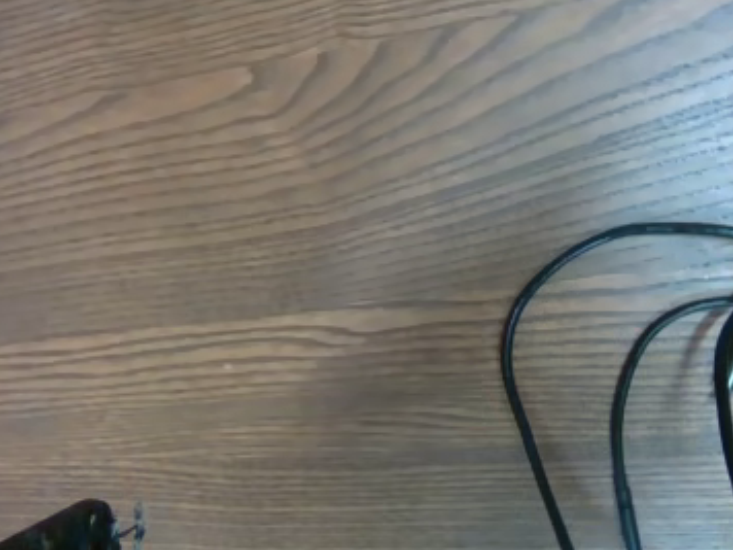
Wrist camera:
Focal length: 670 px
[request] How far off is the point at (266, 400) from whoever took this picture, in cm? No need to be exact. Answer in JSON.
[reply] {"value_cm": 34}
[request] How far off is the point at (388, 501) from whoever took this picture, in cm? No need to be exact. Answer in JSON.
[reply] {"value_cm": 32}
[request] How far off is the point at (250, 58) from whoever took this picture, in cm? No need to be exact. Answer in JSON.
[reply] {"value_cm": 34}
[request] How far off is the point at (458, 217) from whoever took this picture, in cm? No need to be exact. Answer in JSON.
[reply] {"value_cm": 31}
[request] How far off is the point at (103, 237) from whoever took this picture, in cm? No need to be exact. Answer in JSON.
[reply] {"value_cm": 37}
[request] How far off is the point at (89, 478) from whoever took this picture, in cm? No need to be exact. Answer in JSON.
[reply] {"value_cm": 38}
